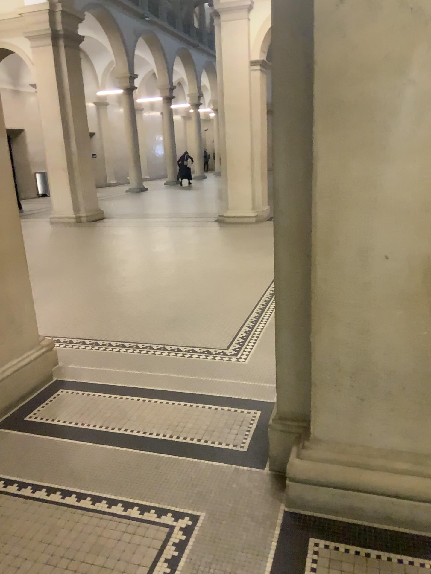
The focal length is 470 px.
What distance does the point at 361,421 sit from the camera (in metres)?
1.95

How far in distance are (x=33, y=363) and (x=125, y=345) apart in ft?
2.72

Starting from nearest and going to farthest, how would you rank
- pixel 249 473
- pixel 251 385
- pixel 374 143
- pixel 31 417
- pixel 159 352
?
pixel 374 143 < pixel 249 473 < pixel 31 417 < pixel 251 385 < pixel 159 352

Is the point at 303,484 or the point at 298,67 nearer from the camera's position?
the point at 298,67

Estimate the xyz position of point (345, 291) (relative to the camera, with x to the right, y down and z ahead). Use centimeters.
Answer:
(51, 4, 183)

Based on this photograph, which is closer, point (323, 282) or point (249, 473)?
point (323, 282)

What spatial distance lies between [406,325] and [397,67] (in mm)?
909

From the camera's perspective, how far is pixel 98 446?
2537 millimetres

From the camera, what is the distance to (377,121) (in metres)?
1.63

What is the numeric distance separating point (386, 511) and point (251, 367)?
5.13 feet

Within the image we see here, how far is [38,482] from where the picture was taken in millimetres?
2266

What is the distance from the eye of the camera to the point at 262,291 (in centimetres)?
494

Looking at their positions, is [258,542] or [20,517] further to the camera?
[20,517]

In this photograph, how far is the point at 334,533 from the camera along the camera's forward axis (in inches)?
75.2

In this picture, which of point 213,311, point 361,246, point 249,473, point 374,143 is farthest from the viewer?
point 213,311

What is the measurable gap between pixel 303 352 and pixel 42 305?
11.1 feet

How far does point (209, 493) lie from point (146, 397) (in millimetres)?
1017

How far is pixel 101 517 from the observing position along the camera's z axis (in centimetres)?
203

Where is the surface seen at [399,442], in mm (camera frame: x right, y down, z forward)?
(749, 652, 1918)

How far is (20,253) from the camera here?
3027mm

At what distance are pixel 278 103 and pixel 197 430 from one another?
175 cm

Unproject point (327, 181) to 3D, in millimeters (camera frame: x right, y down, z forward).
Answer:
(413, -362, 1730)

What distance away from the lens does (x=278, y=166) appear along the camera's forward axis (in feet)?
6.60
